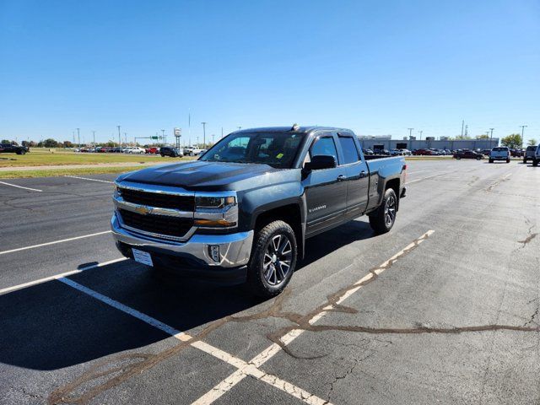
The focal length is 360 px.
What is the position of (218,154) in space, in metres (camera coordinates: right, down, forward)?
(-0.76, -0.71, 5.40)

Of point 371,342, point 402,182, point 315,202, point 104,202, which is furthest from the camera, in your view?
point 104,202

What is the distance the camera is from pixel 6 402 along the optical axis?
2506 mm

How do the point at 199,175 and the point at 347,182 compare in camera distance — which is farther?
the point at 347,182

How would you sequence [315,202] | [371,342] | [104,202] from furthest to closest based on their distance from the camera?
[104,202] → [315,202] → [371,342]

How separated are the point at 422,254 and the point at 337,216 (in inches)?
68.3

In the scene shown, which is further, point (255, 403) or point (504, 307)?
point (504, 307)

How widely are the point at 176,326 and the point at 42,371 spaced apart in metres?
1.13

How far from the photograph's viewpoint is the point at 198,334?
134 inches

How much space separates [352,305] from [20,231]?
6875 millimetres

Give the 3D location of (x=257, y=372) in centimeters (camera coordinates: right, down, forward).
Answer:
(-10, 133, 284)

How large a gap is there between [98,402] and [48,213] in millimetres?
8140

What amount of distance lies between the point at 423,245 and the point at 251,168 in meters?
3.89

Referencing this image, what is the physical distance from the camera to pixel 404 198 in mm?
12289

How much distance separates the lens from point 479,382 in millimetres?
2742

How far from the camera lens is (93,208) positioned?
1004 cm

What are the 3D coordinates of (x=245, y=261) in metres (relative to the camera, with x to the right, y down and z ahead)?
(-0.24, 0.60, 3.69)

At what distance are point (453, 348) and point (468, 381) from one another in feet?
1.54

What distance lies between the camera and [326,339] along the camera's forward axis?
333cm

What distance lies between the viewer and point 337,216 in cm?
545

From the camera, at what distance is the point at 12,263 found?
5.35 meters

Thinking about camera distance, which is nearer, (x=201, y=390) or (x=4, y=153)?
(x=201, y=390)

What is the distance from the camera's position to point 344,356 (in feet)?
10.1
